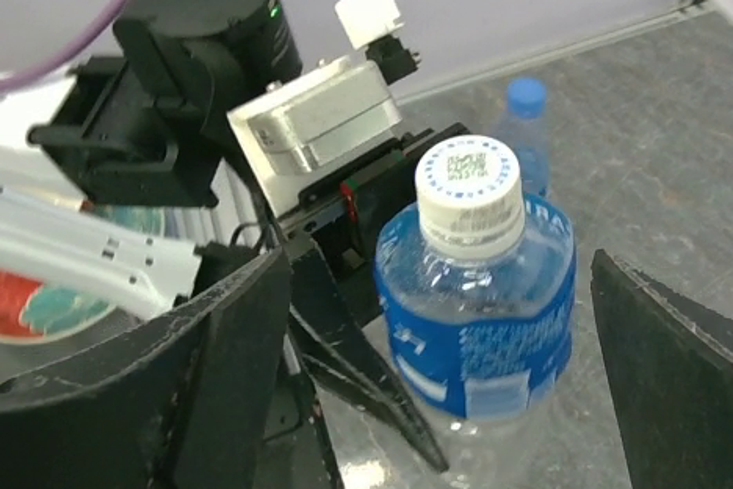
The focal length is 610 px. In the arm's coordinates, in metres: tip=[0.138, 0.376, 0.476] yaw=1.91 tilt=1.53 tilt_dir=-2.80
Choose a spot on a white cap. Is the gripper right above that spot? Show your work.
White cap: at (470, 199)
Going straight down, the gripper lands at: (444, 345)
Error right in the image ≈ 0.008 m
Error up in the image ≈ 0.023 m
Image right, in the arm's axes = (cos(yaw), sin(yaw)) = (cos(1.91), sin(1.91)) = (-0.333, 0.943)
Image up, in the arm's axes = (-sin(yaw), cos(yaw)) = (-0.943, -0.333)
Move = error right * image right + error up * image up = 0.008 * (-0.333, 0.943) + 0.023 * (-0.943, -0.333) = (-0.024, 0.000) m
Goal = tip + move = (0.138, 0.376) + (-0.024, 0.000) = (0.114, 0.376) m
Length of the move = sqrt((-0.024)^2 + 0.000^2) = 0.024 m
Lined up (within 0.02 m)? 0.024 >= 0.02, so no
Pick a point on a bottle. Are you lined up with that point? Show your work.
Bottle: at (476, 259)
Going straight down, the gripper lands at: (444, 345)
Error right in the image ≈ 0.009 m
Error up in the image ≈ 0.017 m
Image right, in the arm's axes = (cos(yaw), sin(yaw)) = (cos(1.91), sin(1.91)) = (-0.333, 0.943)
Image up, in the arm's axes = (-sin(yaw), cos(yaw)) = (-0.943, -0.333)
Move = error right * image right + error up * image up = 0.009 * (-0.333, 0.943) + 0.017 * (-0.943, -0.333) = (-0.019, 0.003) m
Goal = tip + move = (0.138, 0.376) + (-0.019, 0.003) = (0.119, 0.379) m
Length of the move = sqrt((-0.019)^2 + 0.003^2) = 0.019 m
Lined up (within 0.02 m)? 0.019 < 0.02, so yes
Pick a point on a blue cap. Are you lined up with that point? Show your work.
Blue cap: at (525, 93)
Going straight down, the gripper lands at: (444, 345)
Error right in the image ≈ 0.064 m
Error up in the image ≈ 0.296 m
Image right, in the arm's axes = (cos(yaw), sin(yaw)) = (cos(1.91), sin(1.91)) = (-0.333, 0.943)
Image up, in the arm's axes = (-sin(yaw), cos(yaw)) = (-0.943, -0.333)
Move = error right * image right + error up * image up = 0.064 * (-0.333, 0.943) + 0.296 * (-0.943, -0.333) = (-0.300, -0.038) m
Goal = tip + move = (0.138, 0.376) + (-0.300, -0.038) = (-0.162, 0.338) m
Length of the move = sqrt((-0.300)^2 + (-0.038)^2) = 0.302 m
Lined up (within 0.02 m)? 0.302 >= 0.02, so no
